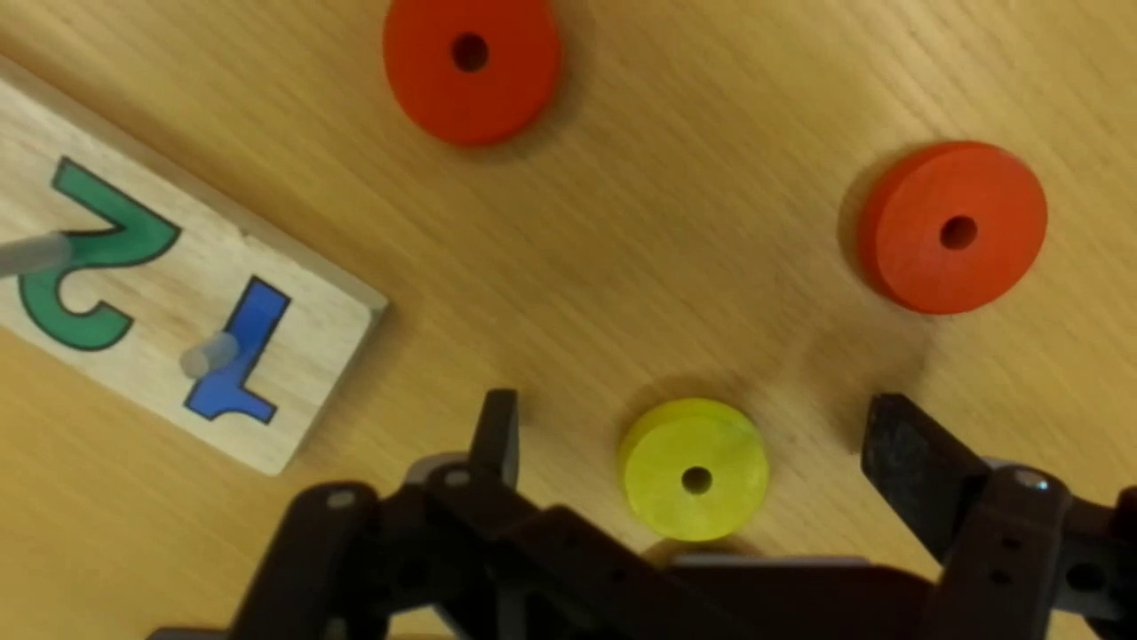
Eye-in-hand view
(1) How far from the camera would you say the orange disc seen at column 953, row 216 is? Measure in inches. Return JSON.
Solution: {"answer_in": 5}
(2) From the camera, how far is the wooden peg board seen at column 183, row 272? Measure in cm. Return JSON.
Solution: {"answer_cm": 15}
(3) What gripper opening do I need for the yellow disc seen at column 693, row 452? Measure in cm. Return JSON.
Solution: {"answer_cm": 4}
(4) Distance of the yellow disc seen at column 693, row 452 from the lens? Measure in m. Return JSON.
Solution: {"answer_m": 0.16}
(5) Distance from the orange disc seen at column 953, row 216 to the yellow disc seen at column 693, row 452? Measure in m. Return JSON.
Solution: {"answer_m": 0.08}
